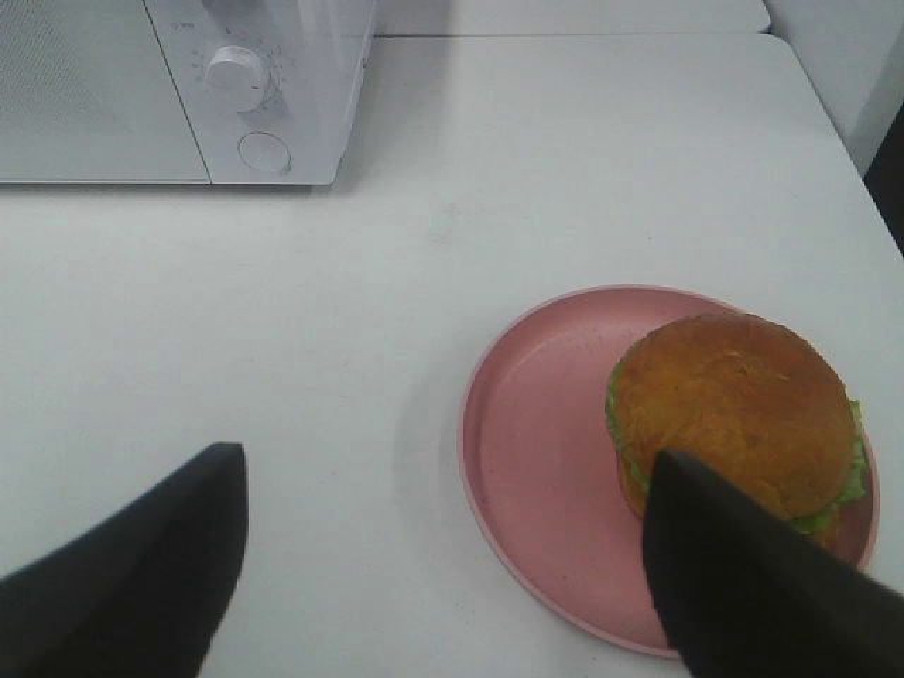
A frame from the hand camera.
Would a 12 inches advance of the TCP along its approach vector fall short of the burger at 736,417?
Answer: No.
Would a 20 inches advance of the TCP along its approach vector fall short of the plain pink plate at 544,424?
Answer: No.
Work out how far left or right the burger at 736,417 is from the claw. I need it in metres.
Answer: From here, 0.11 metres right.
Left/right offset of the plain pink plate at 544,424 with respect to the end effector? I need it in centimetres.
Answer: Looks like 6 centimetres right.
